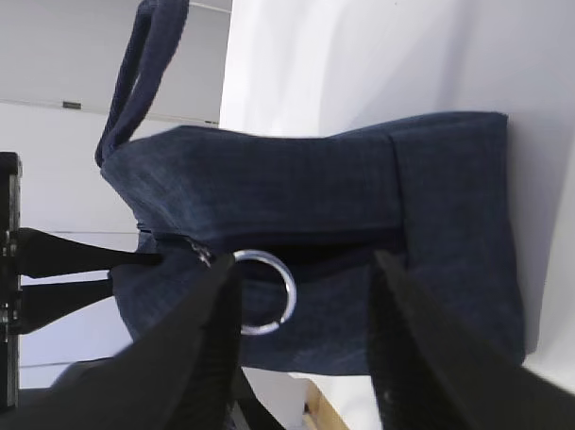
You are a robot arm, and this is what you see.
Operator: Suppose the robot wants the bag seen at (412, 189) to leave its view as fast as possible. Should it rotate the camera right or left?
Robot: left
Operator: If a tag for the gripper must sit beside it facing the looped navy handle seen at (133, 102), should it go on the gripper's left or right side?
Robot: left
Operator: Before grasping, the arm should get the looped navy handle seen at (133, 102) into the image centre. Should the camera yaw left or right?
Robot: left
